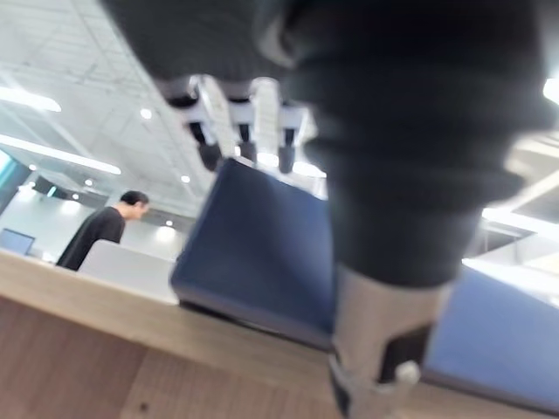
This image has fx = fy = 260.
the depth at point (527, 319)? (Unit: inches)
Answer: 5.6
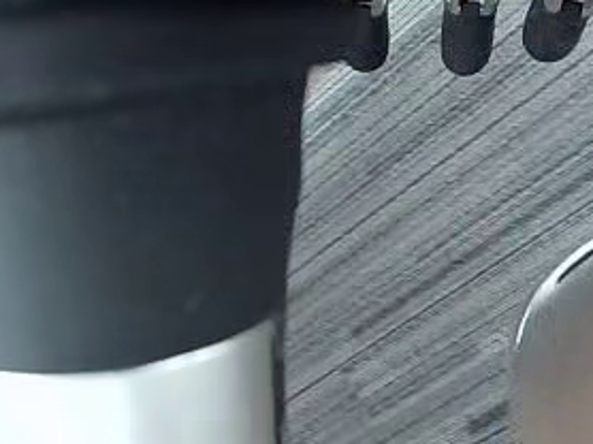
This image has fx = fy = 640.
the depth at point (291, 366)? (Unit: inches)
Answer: 27.4
